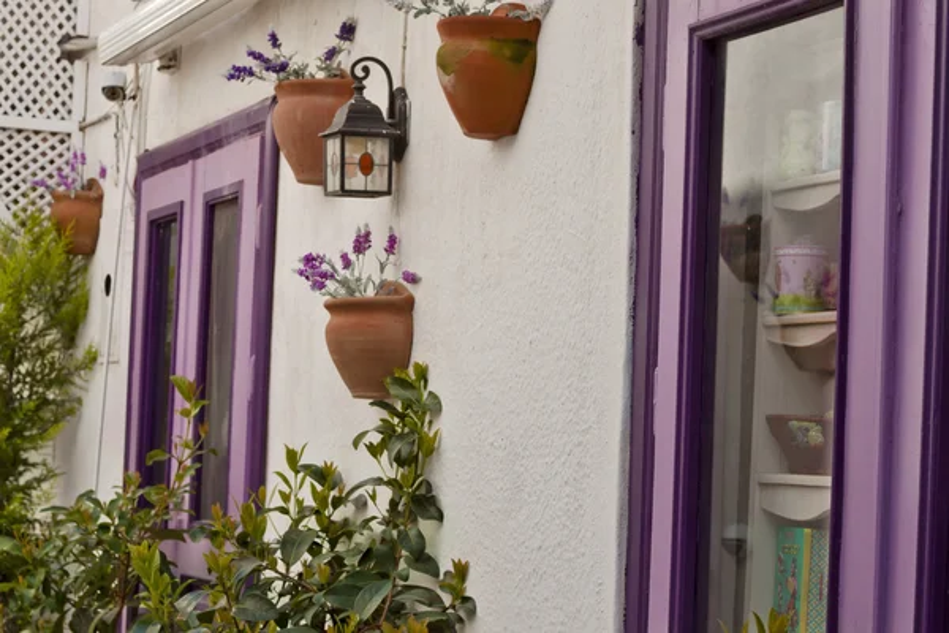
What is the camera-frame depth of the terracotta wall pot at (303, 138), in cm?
482.8
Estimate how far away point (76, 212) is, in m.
7.50
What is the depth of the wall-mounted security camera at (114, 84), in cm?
720.9
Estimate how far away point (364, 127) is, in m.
4.40
